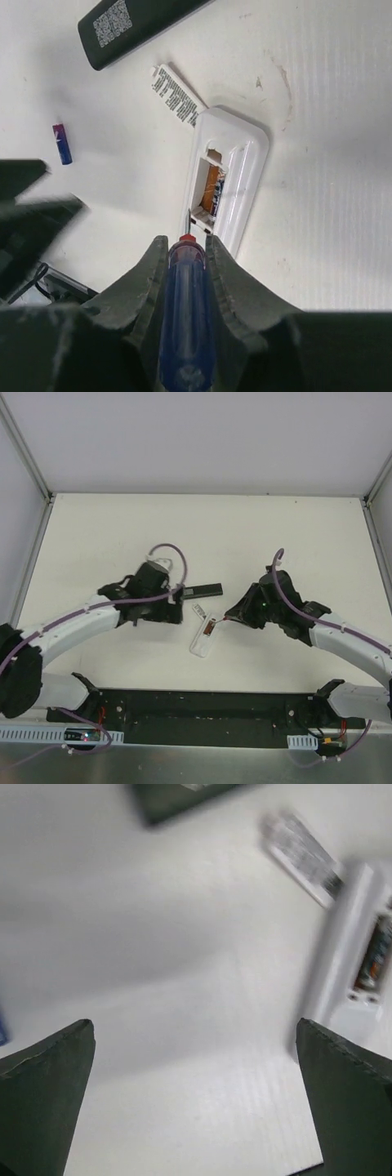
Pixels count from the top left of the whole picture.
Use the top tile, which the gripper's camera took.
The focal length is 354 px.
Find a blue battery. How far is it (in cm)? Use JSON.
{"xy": [61, 145], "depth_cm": 37.4}
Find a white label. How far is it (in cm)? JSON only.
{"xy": [113, 19], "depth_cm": 24.3}
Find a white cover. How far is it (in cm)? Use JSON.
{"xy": [178, 95], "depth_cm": 24.2}
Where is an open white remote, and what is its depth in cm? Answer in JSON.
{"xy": [246, 170], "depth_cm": 20.7}
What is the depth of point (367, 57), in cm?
15.9
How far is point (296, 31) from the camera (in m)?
0.18
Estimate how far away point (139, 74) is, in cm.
26.5
